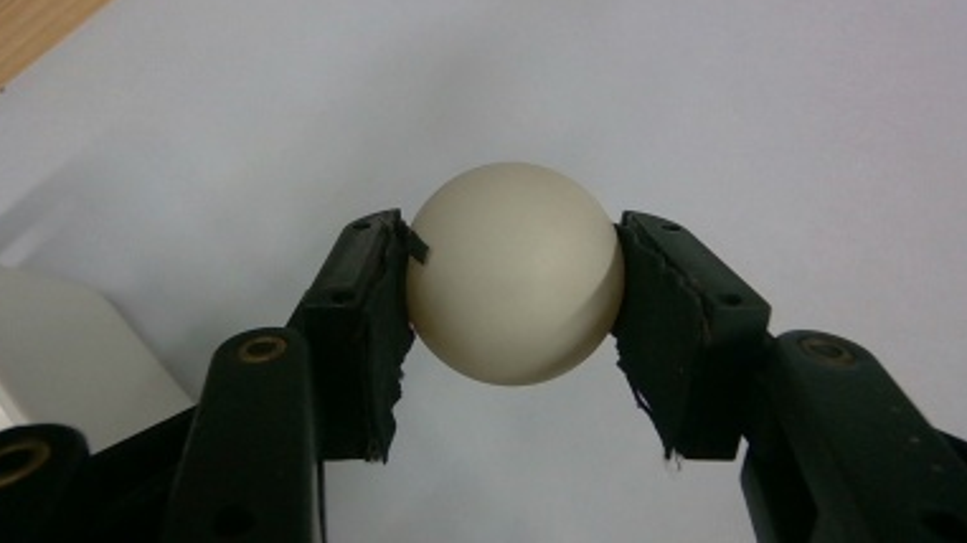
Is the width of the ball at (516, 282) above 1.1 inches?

yes

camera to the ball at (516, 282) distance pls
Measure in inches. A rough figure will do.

4

